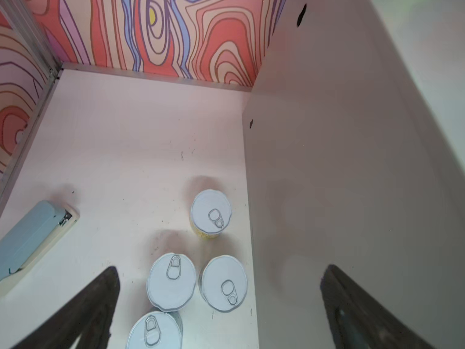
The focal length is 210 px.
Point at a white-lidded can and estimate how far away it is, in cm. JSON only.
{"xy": [222, 277], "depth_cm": 32.5}
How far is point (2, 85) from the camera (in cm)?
42.0
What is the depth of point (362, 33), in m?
0.165
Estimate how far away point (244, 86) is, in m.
0.603
